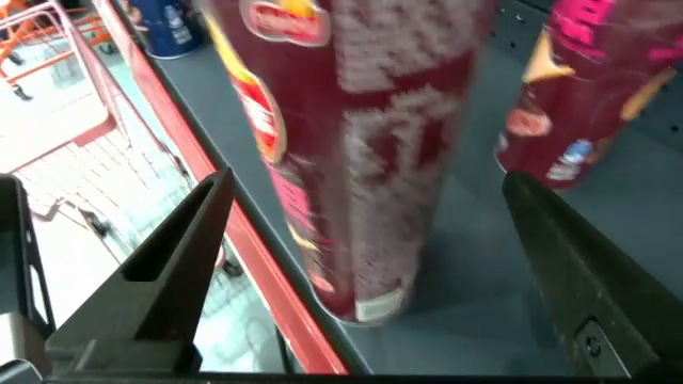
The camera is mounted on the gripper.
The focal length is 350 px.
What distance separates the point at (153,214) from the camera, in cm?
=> The depth is 132.6 cm.
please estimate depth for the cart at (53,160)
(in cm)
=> That's 63.7 cm.
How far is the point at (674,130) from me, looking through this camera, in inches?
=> Maybe 10.4 in.
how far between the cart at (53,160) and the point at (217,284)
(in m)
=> My estimate is 0.685 m.
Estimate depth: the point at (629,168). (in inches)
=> The point at (629,168) sits about 10.2 in away.
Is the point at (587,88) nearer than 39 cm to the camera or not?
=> Yes
